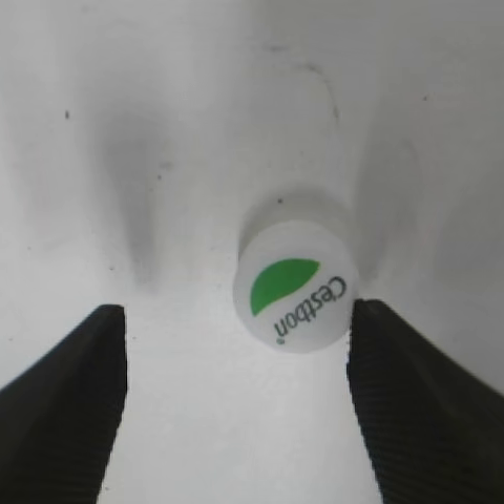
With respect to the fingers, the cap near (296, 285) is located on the right.
